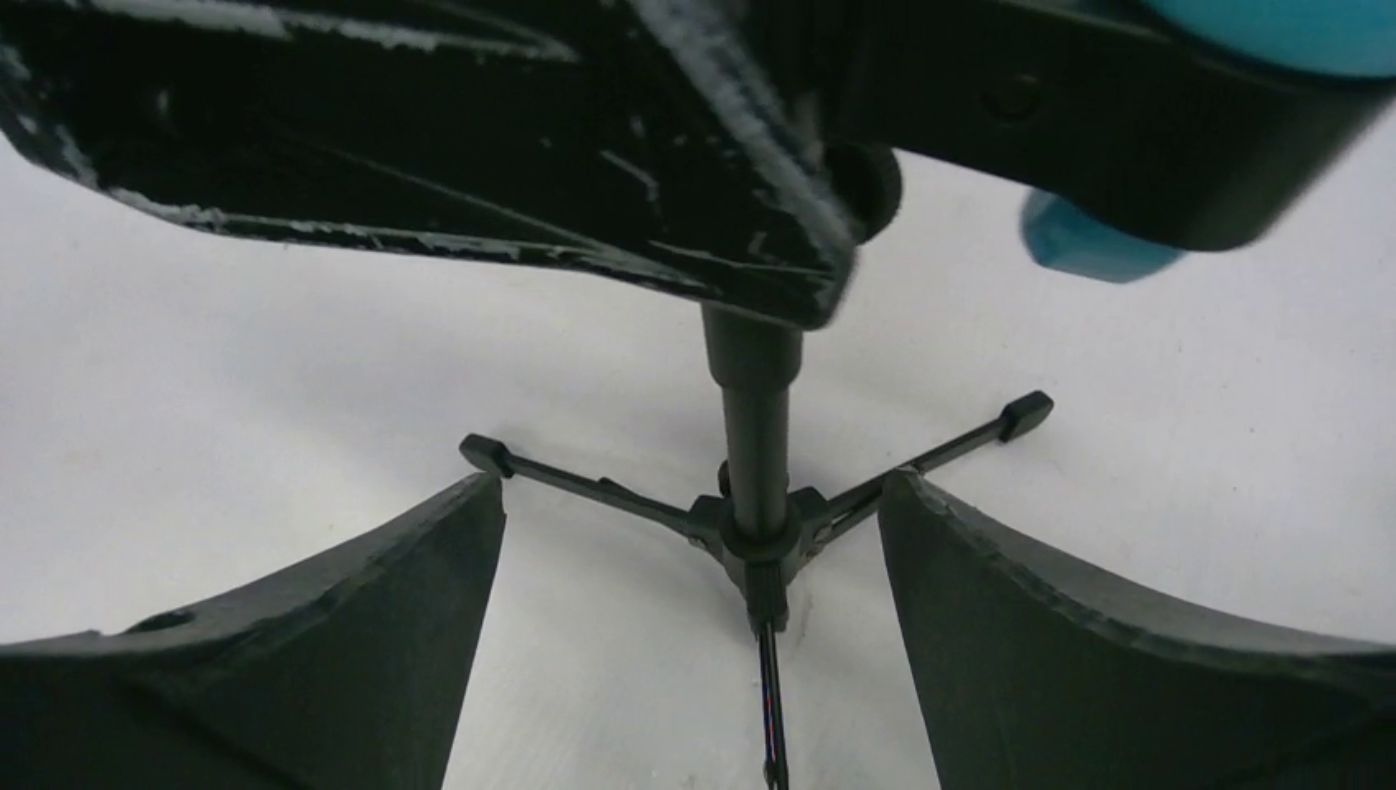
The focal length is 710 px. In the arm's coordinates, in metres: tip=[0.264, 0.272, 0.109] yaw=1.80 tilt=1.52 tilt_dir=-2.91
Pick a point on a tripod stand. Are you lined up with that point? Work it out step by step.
Tripod stand: at (763, 527)
Where the gripper would land if lowered vertically: (734, 638)
Error right in the image ≈ 0.013 m
Error up in the image ≈ 0.004 m
Image right, in the arm's axes = (cos(yaw), sin(yaw)) = (cos(1.80), sin(1.80)) = (-0.227, 0.974)
Image up, in the arm's axes = (-sin(yaw), cos(yaw)) = (-0.974, -0.227)
Move = error right × image right + error up × image up = 0.013 × (-0.227, 0.974) + 0.004 × (-0.974, -0.227) = (-0.007, 0.012) m
New position = tip + move = (0.264, 0.272) + (-0.007, 0.012) = (0.257, 0.284) m
Length of the move = √((-0.007)² + 0.012²) = 0.014 m
Lined up (within 0.02 m)? 0.014 < 0.02, so yes
